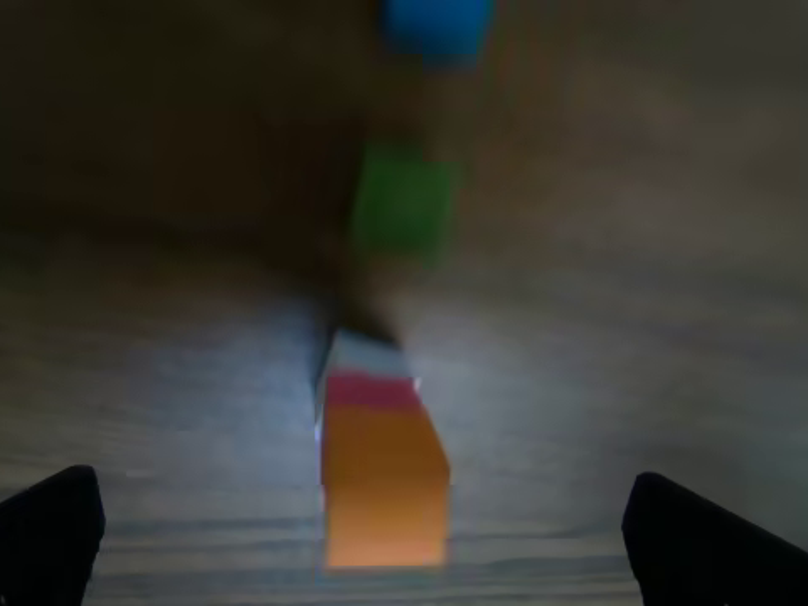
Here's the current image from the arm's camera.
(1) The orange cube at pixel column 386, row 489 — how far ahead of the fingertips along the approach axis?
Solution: It's 0.010 meters.
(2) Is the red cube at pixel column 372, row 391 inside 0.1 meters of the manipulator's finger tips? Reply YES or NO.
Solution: YES
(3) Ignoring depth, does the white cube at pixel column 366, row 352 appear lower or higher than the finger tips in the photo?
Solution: The white cube at pixel column 366, row 352 is higher in the photo.
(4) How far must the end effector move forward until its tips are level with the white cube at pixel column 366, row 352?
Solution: 0.077 meters or so.
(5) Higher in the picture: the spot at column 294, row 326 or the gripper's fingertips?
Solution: In the picture, the spot at column 294, row 326 appears higher than the gripper's fingertips.
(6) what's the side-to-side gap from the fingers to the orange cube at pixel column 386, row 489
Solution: My estimate is 0.005 meters to the right.
